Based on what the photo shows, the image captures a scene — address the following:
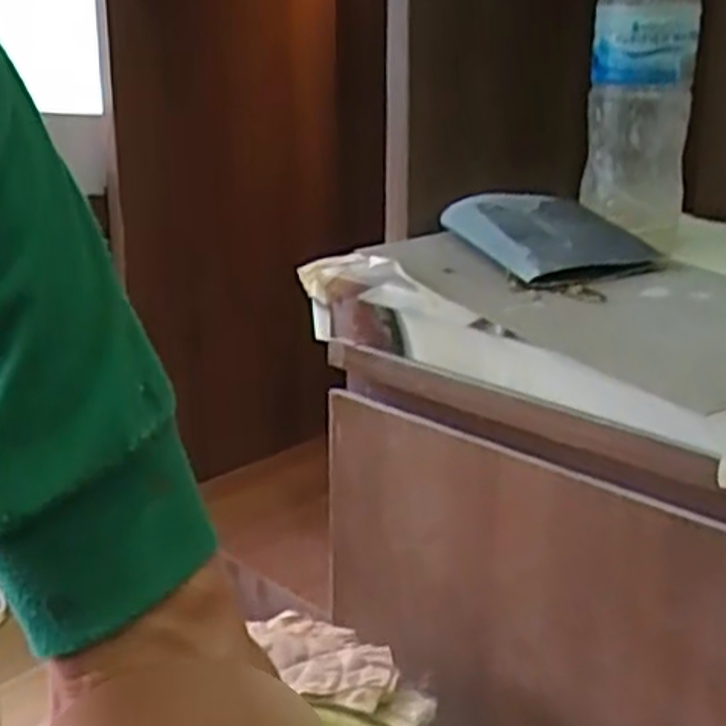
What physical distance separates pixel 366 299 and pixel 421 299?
0.213 feet

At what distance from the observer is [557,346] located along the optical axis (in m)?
0.588

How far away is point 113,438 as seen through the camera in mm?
268

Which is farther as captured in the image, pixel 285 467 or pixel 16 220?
pixel 285 467

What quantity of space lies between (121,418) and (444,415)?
1.385 ft

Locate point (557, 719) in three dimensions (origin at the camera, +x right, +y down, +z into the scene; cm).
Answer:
(13.3, 24.3, 65.9)

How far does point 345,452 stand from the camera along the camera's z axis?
776mm

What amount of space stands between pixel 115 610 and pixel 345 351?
47.1cm

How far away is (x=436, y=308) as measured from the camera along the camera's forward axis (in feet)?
2.089

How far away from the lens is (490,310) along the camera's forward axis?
606mm

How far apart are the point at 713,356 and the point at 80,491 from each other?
0.383 m

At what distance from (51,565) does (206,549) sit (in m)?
0.044

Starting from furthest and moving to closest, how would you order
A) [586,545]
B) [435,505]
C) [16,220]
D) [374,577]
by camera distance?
[374,577]
[435,505]
[586,545]
[16,220]

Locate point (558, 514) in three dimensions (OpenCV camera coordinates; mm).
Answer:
(126, 98, 616)

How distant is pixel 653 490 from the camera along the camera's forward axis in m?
0.557

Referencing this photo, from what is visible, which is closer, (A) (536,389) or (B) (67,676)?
(B) (67,676)

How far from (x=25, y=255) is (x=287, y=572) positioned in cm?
80.0

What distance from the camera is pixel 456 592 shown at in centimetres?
70.9

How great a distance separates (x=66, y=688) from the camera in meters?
0.276

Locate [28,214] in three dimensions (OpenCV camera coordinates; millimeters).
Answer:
(-92, -41, 266)

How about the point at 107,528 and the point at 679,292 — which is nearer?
the point at 107,528

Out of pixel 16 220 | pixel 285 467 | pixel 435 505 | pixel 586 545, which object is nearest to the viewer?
pixel 16 220

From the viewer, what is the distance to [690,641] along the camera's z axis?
1.869 ft
